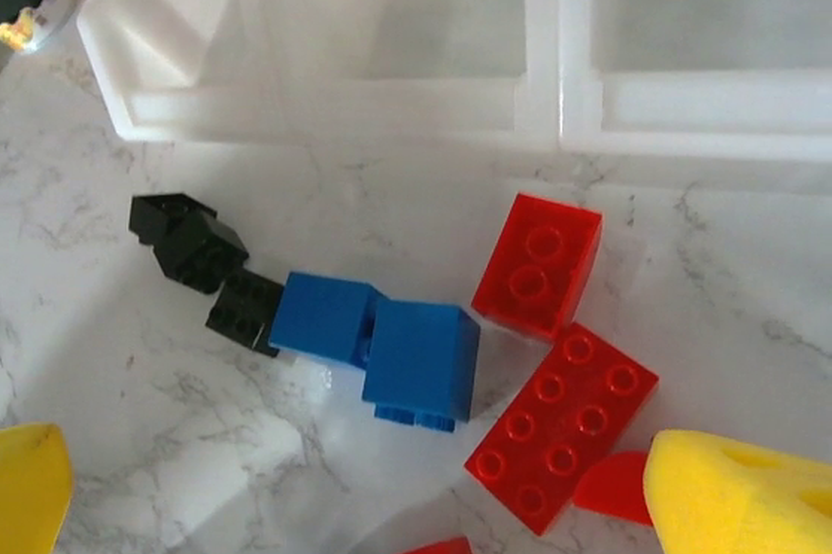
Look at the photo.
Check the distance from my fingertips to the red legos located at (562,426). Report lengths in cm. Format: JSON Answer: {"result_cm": 11.9}
